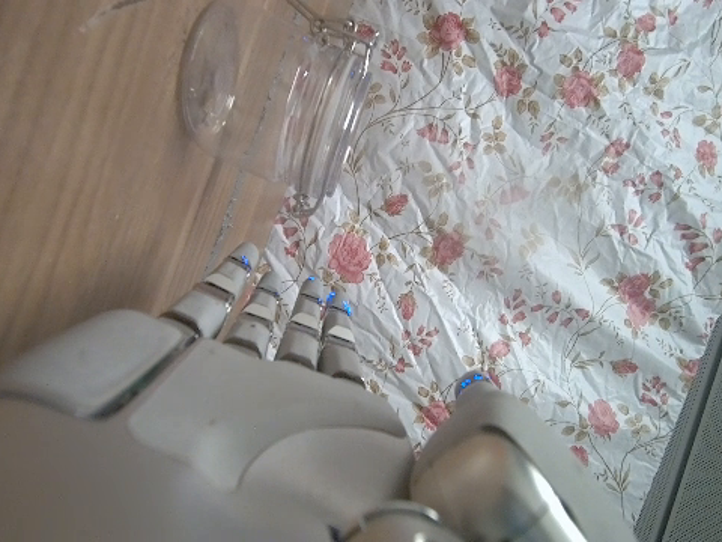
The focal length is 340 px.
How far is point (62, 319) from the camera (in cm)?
14.4
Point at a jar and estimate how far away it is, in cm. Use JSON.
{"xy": [294, 82], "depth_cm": 16.8}
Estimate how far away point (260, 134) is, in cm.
18.4
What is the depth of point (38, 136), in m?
0.104
